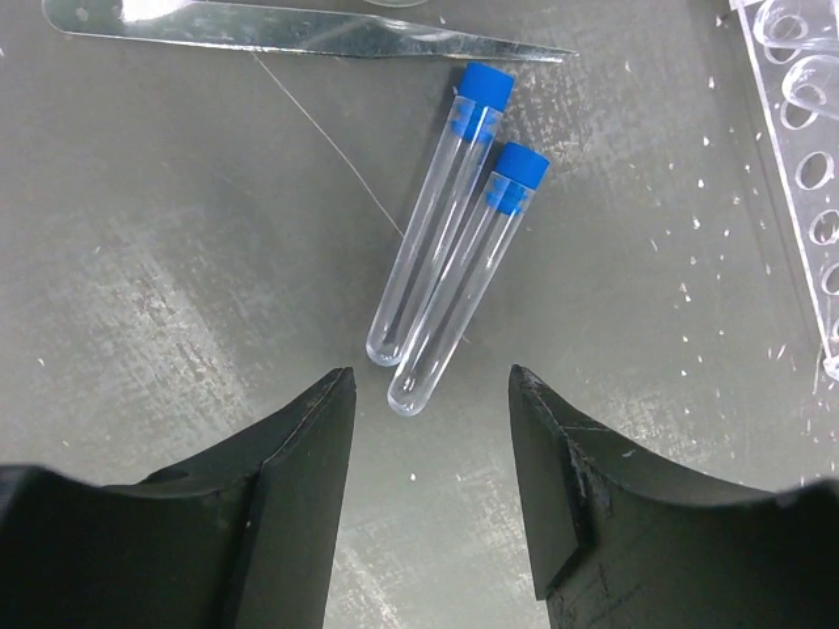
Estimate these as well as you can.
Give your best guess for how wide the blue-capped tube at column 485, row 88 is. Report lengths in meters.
roughly 0.013m

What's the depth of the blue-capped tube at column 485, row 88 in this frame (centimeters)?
roughly 12.5cm

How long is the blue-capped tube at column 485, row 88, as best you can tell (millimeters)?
roughly 88mm

